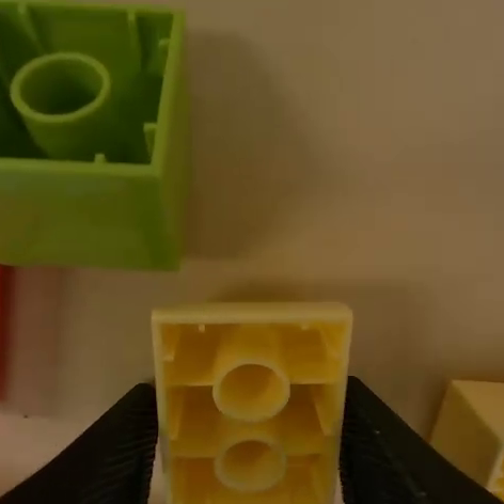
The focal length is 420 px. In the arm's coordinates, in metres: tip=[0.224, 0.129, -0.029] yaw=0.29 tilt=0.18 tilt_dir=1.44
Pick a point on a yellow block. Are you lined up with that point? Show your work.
Yellow block: pixel (250, 389)
Going straight down, the gripper lands at: (248, 403)
Offset right in the image ≈ 0.000 m
Offset up in the image ≈ 0.013 m
Image right, in the arm's axes = (cos(yaw), sin(yaw)) = (cos(0.29), sin(0.29)) = (0.958, 0.286)
Image up, in the arm's axes = (-sin(yaw), cos(yaw)) = (-0.286, 0.958)
Move = offset right * image right + offset up * image up = 0.000 * (0.958, 0.286) + 0.013 * (-0.286, 0.958) = (-0.004, 0.012) m
Target = tip + move = (0.224, 0.129) + (-0.004, 0.012) = (0.220, 0.141) m
Length of the move = sqrt((-0.004)^2 + 0.012^2) = 0.013 m
Lined up (within 0.02 m)? 0.013 < 0.02, so yes
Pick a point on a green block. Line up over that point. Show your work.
Green block: pixel (89, 205)
Going straight down, the gripper lands at: (248, 403)
Offset right in the image ≈ -0.023 m
Offset up in the image ≈ 0.051 m
Image right, in the arm's axes = (cos(yaw), sin(yaw)) = (cos(0.29), sin(0.29)) = (0.958, 0.286)
Image up, in the arm's axes = (-sin(yaw), cos(yaw)) = (-0.286, 0.958)
Move = offset right * image right + offset up * image up = -0.023 * (0.958, 0.286) + 0.051 * (-0.286, 0.958) = (-0.037, 0.042) m
Target = tip + move = (0.224, 0.129) + (-0.037, 0.042) = (0.187, 0.171) m
Length of the move = sqrt((-0.037)^2 + 0.042^2) = 0.056 m
Lined up before the move (within 0.02 m)? 0.056 >= 0.02, so no
